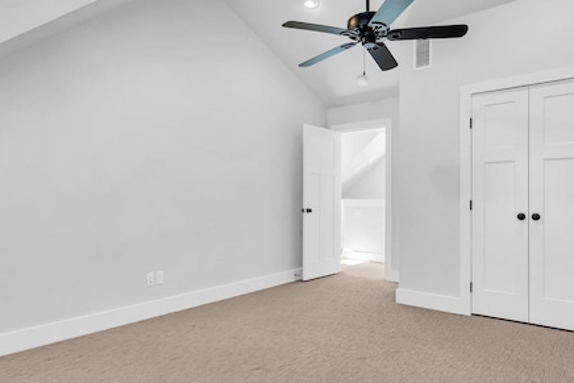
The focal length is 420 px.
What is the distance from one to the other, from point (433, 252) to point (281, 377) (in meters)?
2.12

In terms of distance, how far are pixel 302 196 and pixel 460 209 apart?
7.01ft

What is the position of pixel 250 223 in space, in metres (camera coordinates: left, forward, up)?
(0.41, 4.75, -0.36)

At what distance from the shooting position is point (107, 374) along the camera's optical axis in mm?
2558

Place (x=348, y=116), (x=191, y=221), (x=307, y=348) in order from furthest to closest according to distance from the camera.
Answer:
(x=348, y=116)
(x=191, y=221)
(x=307, y=348)

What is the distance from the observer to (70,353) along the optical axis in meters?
2.92

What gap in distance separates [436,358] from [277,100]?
346 cm

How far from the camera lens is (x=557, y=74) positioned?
10.7 feet

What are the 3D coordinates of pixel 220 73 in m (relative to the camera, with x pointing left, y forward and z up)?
(0.70, 4.48, 1.26)

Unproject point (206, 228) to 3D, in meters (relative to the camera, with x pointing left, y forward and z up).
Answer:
(0.82, 4.28, -0.38)

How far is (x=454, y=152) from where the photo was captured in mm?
3832

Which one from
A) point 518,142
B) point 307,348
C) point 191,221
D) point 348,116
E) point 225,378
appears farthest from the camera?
point 348,116

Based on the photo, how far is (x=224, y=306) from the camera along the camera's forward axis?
13.6 feet

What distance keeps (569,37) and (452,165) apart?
134cm

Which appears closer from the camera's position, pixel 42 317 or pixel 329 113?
pixel 42 317

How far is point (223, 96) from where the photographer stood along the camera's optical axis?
4.50 m

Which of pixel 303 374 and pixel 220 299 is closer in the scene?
pixel 303 374

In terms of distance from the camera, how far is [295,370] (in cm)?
256

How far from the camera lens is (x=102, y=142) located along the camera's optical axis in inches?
138

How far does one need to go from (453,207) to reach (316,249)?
2055 mm

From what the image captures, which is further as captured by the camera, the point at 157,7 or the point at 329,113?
the point at 329,113

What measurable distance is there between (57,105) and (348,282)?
145 inches

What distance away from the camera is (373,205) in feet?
23.6
